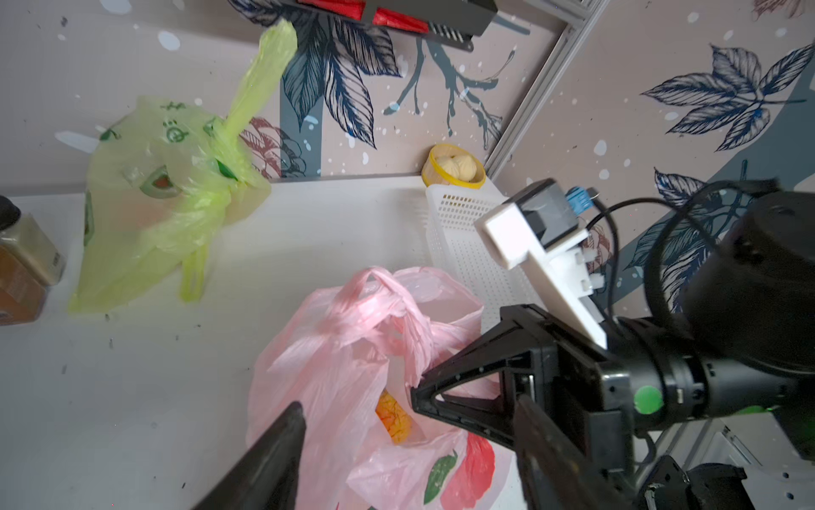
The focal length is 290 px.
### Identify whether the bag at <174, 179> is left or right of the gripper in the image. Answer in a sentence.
Relative to the gripper, the bag at <174, 179> is on the left.

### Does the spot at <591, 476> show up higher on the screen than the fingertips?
No.

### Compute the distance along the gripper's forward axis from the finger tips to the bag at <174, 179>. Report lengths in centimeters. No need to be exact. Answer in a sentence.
The forward offset of the bag at <174, 179> from the gripper's fingertips along the gripper's pointing direction is 25 centimeters.

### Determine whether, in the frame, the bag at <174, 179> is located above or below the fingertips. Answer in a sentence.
In the frame, the bag at <174, 179> is above the fingertips.

